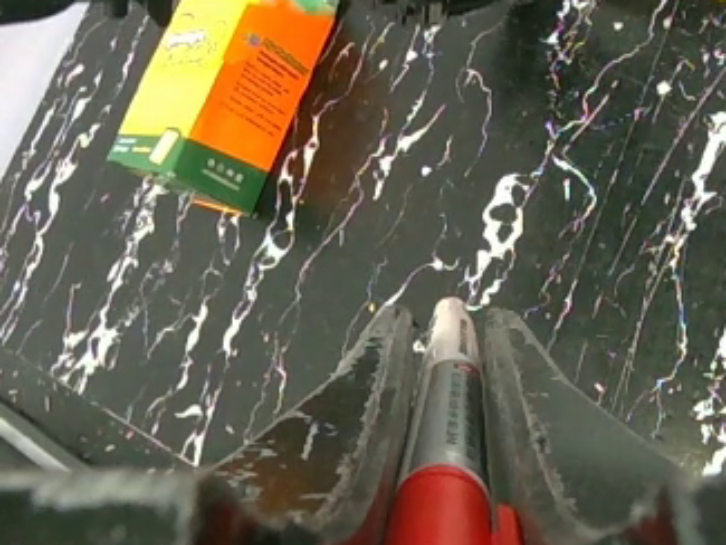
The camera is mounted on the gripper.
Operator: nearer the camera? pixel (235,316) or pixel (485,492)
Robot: Pixel (485,492)
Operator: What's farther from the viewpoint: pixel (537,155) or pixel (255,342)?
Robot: Pixel (255,342)
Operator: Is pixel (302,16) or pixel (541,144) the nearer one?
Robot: Pixel (541,144)
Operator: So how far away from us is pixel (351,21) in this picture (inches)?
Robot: About 22.0 inches
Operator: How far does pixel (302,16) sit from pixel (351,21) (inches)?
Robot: About 1.3 inches
